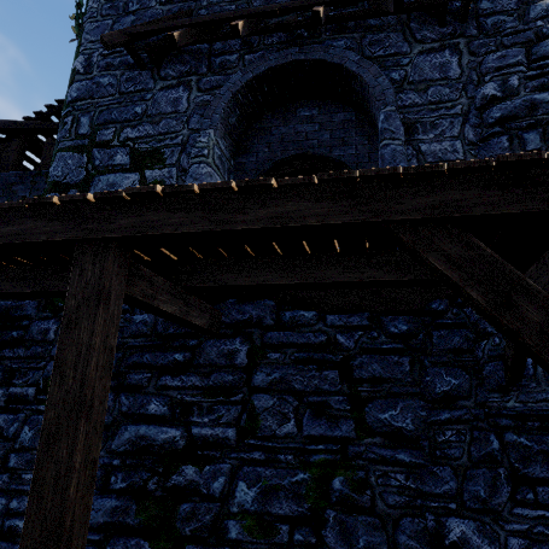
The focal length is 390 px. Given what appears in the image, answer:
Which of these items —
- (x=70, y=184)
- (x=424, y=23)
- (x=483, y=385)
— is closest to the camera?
(x=483, y=385)

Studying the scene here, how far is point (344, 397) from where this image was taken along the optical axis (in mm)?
4671

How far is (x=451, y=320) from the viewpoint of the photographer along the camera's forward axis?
4701 millimetres

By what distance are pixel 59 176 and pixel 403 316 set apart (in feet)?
22.4

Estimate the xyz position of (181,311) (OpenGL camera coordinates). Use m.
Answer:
(-1.05, -0.46, -4.54)

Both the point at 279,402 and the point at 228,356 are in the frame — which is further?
the point at 228,356

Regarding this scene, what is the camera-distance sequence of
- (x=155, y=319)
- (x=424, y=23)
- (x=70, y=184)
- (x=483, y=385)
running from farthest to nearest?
(x=70, y=184) → (x=424, y=23) → (x=155, y=319) → (x=483, y=385)

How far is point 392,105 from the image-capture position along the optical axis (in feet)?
20.8

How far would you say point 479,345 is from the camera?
445cm

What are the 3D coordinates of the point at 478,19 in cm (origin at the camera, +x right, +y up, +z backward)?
(338, 415, -648)

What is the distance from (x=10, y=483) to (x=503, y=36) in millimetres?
9717

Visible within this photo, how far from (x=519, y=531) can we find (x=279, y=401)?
2.93 meters

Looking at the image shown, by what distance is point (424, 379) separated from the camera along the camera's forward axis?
14.9 feet

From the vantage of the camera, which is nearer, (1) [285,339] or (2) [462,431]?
(2) [462,431]

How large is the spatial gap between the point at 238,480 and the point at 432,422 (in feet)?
7.92

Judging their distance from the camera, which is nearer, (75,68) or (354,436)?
(354,436)

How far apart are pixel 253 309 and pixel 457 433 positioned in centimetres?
308

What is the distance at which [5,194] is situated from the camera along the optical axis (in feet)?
35.8

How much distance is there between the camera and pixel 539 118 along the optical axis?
5.40m

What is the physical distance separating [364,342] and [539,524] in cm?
266

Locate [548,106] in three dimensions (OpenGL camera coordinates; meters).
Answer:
(3.92, 2.37, -5.40)

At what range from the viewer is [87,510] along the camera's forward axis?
2874mm

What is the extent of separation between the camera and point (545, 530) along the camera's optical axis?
336 centimetres
